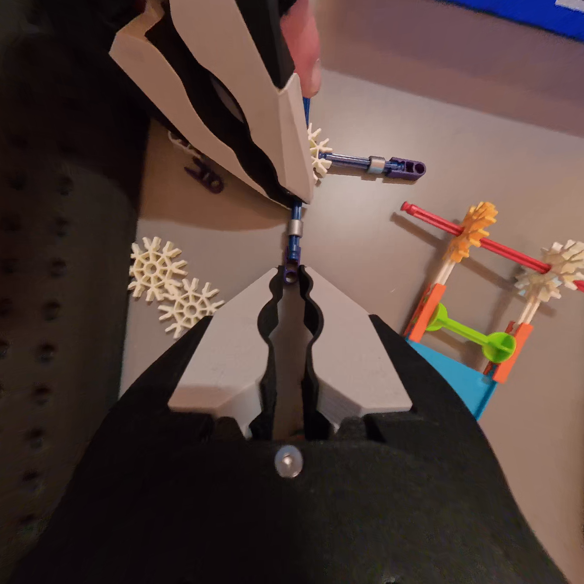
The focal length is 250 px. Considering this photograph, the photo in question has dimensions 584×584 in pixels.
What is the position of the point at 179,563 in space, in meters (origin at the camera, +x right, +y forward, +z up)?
(-0.017, 0.038, -0.042)

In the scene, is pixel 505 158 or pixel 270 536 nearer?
pixel 270 536

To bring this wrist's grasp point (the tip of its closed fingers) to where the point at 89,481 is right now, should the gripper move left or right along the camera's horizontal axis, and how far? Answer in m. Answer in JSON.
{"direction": "left", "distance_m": 0.041}

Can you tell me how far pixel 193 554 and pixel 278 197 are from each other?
140mm

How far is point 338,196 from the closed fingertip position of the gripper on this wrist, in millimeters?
55

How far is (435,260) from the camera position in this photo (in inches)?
6.37

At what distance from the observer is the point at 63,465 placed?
0.128 m

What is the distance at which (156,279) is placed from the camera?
148mm

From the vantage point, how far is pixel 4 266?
0.125m

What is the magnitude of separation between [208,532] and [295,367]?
11.7 centimetres

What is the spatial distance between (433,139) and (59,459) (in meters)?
0.287

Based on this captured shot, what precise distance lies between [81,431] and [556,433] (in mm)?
293

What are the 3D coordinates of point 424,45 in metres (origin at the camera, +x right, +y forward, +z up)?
(0.087, 0.162, 0.163)

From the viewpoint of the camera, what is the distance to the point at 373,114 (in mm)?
160

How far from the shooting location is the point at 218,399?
65mm

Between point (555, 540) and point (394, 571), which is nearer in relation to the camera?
point (394, 571)

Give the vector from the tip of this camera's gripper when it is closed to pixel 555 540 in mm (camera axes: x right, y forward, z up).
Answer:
(176, 11, -181)

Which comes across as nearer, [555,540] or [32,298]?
[32,298]

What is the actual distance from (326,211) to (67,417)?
185 millimetres

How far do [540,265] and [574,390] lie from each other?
9.7 cm

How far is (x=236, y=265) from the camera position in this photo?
0.154m

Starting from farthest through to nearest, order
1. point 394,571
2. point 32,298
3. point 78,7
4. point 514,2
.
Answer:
point 514,2, point 32,298, point 78,7, point 394,571

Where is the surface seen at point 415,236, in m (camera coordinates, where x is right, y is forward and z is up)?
(0.081, 0.161, 0.037)

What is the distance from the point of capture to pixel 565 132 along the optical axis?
167 mm

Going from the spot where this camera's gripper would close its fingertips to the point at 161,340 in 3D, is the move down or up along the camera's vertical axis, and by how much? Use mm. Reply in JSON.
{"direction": "down", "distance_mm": 45}

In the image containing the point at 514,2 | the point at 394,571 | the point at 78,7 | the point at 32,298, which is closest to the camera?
the point at 394,571

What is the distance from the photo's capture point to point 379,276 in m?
0.160
